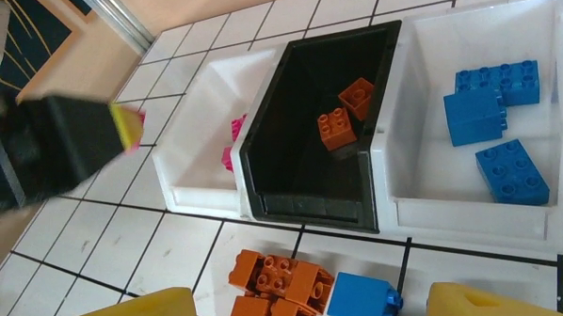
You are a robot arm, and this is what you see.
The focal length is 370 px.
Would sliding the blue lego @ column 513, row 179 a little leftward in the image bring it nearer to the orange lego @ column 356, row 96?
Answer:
yes
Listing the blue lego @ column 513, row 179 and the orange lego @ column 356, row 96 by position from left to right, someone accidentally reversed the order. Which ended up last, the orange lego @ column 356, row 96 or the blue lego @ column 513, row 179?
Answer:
the orange lego
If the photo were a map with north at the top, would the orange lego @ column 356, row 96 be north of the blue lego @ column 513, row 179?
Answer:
yes
